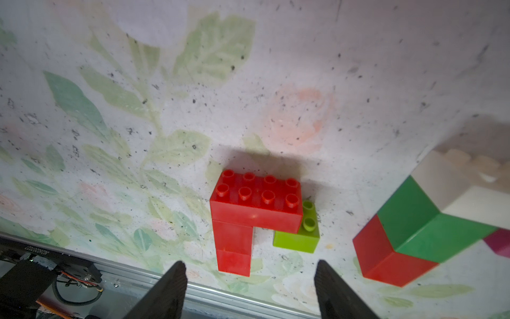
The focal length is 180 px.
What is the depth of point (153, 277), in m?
0.305
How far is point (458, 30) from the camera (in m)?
0.080
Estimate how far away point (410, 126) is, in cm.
10.5
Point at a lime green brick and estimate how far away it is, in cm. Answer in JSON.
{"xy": [298, 240], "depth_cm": 12.9}
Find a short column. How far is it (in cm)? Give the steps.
Pixel: (233, 244)
Edge pixels: (215, 246), (251, 250)
Span in the image = sqrt((251 - 215)^2 + (250 - 246)^2) = 36 px
True span ≈ 3.1 cm
Depth = focal length * true span / span in the image = 180 * 3.1 / 36 = 15.5 cm
